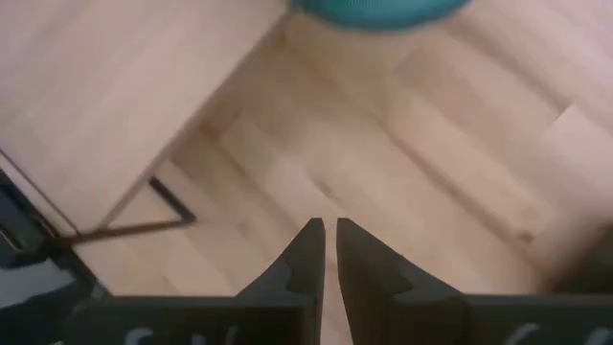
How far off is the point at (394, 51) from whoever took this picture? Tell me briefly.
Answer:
33.1 cm or so.
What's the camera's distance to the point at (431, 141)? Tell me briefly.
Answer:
Looks like 31.9 cm.
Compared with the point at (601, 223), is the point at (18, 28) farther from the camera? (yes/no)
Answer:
No
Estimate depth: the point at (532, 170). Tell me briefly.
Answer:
Close to 30.7 cm.
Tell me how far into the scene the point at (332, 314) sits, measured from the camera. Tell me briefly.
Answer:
About 31.6 cm.
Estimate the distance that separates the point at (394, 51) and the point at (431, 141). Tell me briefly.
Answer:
Looks like 10.5 cm.
